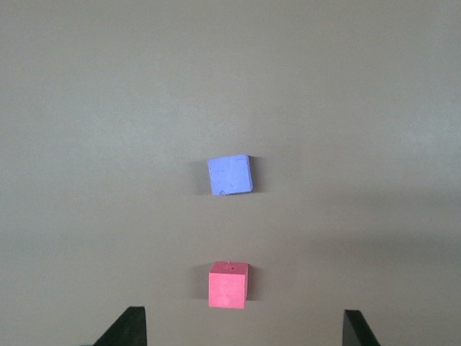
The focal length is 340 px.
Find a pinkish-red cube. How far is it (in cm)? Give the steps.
Position in the image: (227, 275)
Edges: (227, 307), (229, 262)
Size in pixels = sqrt((229 - 227)^2 + (307 - 262)^2) = 45 px
True size: about 7.6 cm
Distance from the camera = focal length * true size / size in pixels = 340 * 7.6 / 45 = 57.4 cm
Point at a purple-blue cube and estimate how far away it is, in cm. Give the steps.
Position in the image: (230, 172)
Edges: (209, 177), (250, 172)
Size in pixels = sqrt((250 - 209)^2 + (177 - 172)^2) = 41 px
True size: about 6.4 cm
Distance from the camera = focal length * true size / size in pixels = 340 * 6.4 / 41 = 53.1 cm
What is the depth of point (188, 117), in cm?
57.5
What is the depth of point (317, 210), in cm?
59.0
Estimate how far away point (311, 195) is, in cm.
58.7
